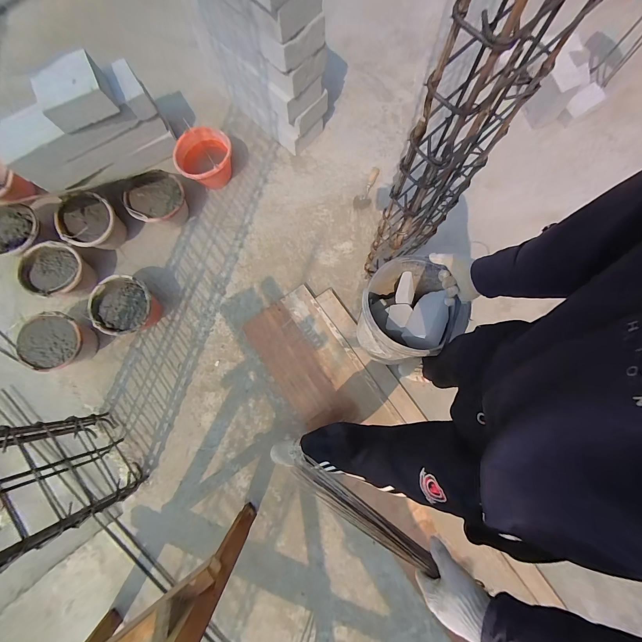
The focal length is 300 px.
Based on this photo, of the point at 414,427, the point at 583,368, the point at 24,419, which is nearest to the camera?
the point at 583,368

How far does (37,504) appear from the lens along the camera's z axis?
1076 mm

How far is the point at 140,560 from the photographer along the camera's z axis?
109.2 cm

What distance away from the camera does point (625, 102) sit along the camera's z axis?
4.381 feet

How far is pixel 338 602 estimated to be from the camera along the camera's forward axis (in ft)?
3.61

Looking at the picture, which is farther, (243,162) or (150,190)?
(243,162)

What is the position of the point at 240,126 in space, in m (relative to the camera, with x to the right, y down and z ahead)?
(-0.385, -0.928, 1.414)

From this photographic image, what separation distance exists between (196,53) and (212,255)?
3.427 feet

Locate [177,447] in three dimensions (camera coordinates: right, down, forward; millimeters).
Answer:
(-572, 506, 1183)

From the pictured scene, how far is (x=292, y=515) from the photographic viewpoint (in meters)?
1.16

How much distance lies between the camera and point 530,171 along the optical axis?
136.0 centimetres

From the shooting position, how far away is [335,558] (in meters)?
1.14

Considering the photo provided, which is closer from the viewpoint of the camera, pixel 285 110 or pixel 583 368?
pixel 583 368

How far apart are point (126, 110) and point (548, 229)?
4.957 feet

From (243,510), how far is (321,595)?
1.368 ft

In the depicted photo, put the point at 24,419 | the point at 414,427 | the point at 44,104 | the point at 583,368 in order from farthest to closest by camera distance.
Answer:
the point at 24,419 → the point at 44,104 → the point at 414,427 → the point at 583,368

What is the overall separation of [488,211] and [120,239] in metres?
1.66

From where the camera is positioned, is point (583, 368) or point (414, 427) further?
point (414, 427)

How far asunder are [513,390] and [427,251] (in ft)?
3.48

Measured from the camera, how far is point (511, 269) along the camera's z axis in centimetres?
47.5

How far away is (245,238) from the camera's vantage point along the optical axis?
1.36m

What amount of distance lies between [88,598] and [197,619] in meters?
0.74

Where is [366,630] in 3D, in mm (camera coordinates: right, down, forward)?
(168, 1140, 1091)
